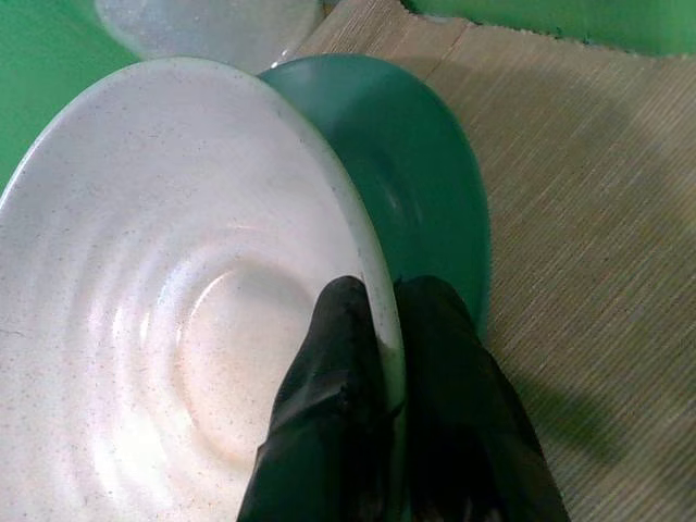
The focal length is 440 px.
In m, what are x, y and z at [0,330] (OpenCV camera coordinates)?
(-0.120, 0.025, 0.152)

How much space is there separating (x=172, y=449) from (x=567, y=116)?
173mm

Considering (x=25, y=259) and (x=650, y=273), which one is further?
(x=25, y=259)

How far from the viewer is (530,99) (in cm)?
15.1

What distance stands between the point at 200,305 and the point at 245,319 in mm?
21

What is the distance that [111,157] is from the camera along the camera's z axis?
0.138 metres

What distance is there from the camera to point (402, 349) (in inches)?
2.68

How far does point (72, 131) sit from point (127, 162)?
17mm

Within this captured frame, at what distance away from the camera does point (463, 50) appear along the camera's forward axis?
0.179m

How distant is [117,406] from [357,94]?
0.495 feet

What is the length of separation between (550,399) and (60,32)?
37.3 cm

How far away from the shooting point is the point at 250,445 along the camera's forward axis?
139 mm

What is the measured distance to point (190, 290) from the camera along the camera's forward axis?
15.7cm

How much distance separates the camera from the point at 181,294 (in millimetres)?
158

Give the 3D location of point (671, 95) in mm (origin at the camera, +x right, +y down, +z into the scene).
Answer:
(93, -47, 126)

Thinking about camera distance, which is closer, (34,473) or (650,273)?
(650,273)

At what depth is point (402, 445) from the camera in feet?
0.214

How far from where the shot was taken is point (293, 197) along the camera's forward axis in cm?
11.9

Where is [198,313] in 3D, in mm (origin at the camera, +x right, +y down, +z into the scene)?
(-53, 20, 156)

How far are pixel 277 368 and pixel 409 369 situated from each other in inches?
3.10

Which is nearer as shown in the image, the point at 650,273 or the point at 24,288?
the point at 650,273
